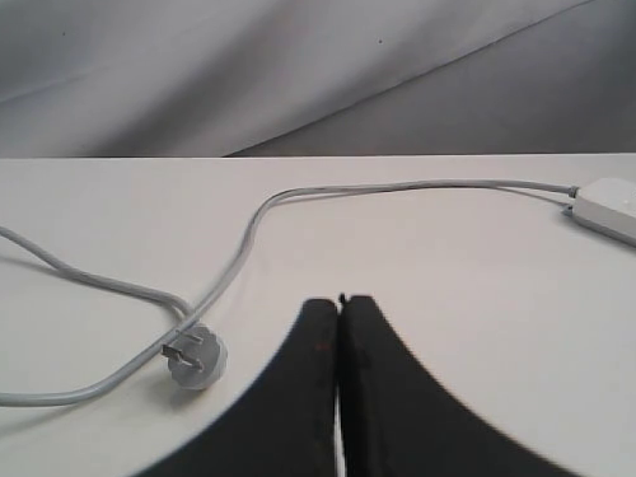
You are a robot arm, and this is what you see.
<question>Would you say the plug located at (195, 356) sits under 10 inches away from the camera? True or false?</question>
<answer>false</answer>
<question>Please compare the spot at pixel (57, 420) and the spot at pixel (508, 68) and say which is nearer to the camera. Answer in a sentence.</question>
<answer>Between the spot at pixel (57, 420) and the spot at pixel (508, 68), the one that comes first in depth is the spot at pixel (57, 420).</answer>
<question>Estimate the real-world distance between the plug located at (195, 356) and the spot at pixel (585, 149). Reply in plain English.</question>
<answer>Straight-line distance, the plug located at (195, 356) to the spot at pixel (585, 149): 38.8 inches.</answer>
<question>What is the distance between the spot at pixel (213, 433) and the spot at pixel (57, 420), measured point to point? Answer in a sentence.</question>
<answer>The real-world distance between the spot at pixel (213, 433) and the spot at pixel (57, 420) is approximately 13.7 inches.</answer>
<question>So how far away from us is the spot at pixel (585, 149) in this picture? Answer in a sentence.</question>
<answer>The z-distance from the camera to the spot at pixel (585, 149) is 45.2 inches.</answer>
